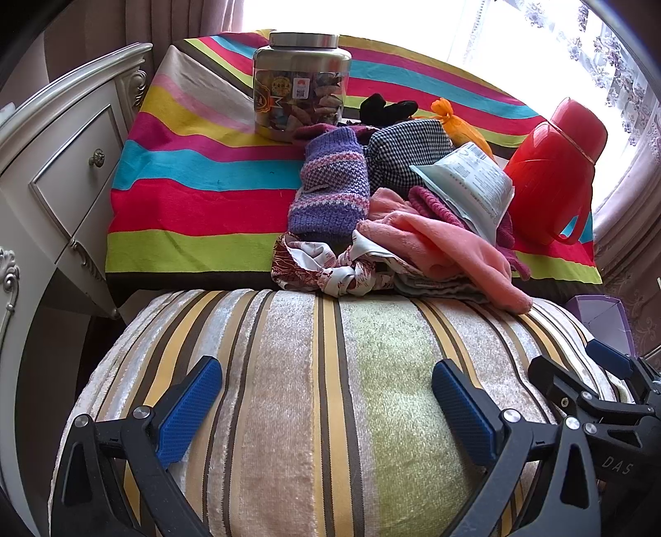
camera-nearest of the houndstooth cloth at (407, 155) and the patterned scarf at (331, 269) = The patterned scarf
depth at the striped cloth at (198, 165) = 26 centimeters
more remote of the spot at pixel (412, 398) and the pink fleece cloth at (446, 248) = The pink fleece cloth at (446, 248)
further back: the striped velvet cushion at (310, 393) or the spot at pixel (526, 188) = The spot at pixel (526, 188)
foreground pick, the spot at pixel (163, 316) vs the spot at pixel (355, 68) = The spot at pixel (163, 316)
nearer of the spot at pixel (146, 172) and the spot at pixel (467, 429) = The spot at pixel (467, 429)
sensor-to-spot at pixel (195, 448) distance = 8 centimeters
